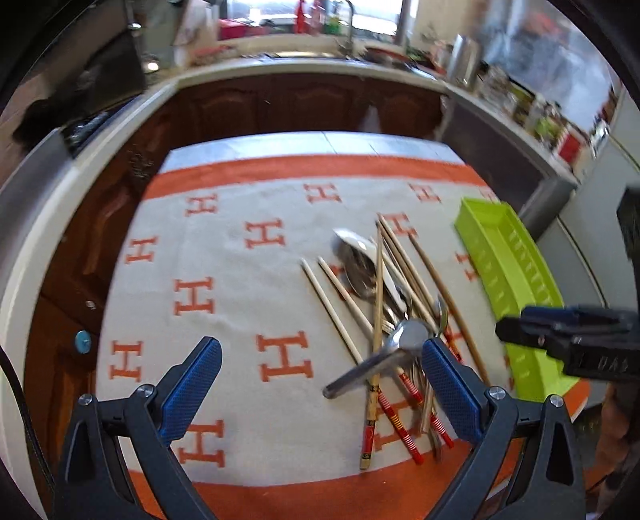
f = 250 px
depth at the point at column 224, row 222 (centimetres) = 30.2
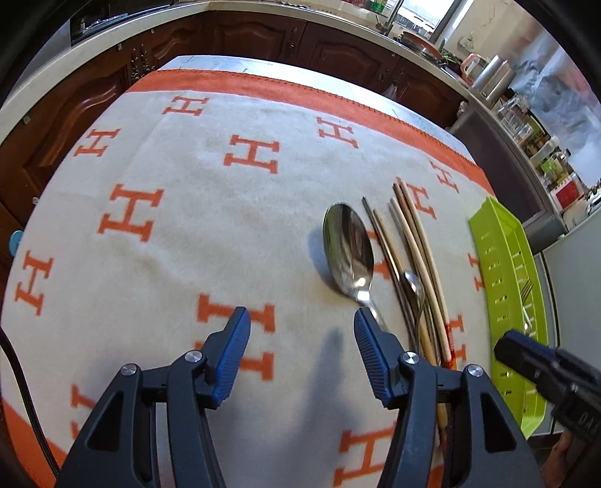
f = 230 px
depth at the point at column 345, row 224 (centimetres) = 14.8
